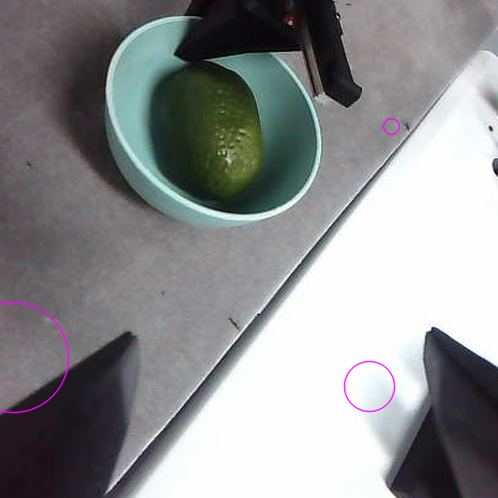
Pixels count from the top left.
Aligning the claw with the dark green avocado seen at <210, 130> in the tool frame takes 39 millimetres left and 8 millimetres up.
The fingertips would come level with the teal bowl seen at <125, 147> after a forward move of 156 millimetres.
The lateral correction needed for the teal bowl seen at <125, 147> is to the left.
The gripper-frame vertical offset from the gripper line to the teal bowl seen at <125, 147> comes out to 6 millimetres up.
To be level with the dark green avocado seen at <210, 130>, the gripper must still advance 185 millimetres.
